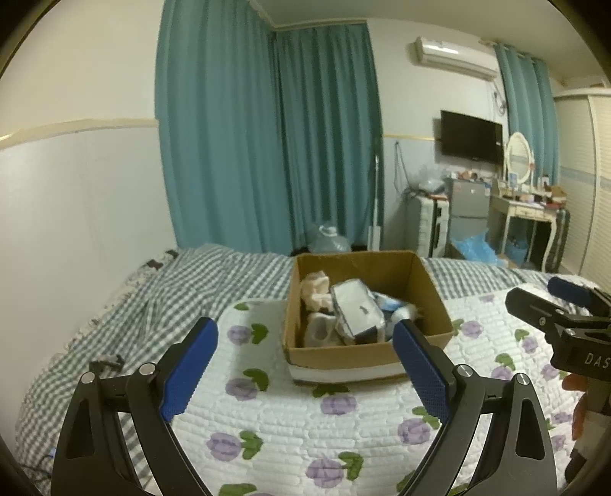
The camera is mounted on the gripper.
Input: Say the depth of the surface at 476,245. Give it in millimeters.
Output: 1339
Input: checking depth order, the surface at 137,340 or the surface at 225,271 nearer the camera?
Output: surface at 137,340
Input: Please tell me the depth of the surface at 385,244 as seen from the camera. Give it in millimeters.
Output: 2199
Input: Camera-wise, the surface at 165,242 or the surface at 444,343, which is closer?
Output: surface at 444,343
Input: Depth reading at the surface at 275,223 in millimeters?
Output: 1894
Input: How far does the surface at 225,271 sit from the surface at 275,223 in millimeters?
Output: 1332
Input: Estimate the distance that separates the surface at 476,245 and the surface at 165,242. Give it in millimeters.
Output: 1811
